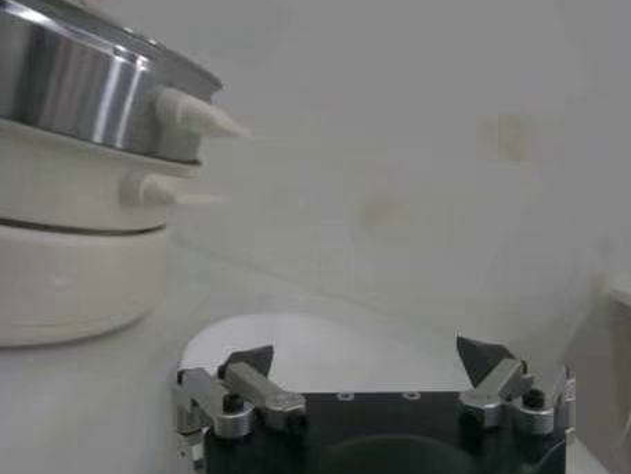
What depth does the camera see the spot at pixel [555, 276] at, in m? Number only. 0.692
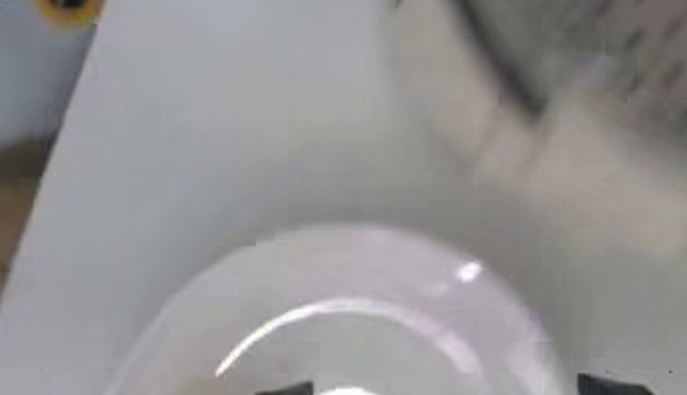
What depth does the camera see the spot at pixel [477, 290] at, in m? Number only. 0.433
